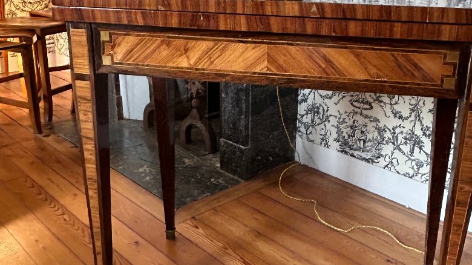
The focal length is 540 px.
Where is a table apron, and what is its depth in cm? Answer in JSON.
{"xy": [284, 62], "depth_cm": 97.9}
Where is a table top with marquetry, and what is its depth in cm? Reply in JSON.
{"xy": [299, 11], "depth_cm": 93.2}
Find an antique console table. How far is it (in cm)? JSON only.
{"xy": [302, 61], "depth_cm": 97.3}
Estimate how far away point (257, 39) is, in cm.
97.6
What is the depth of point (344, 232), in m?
1.577
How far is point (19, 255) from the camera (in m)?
1.439
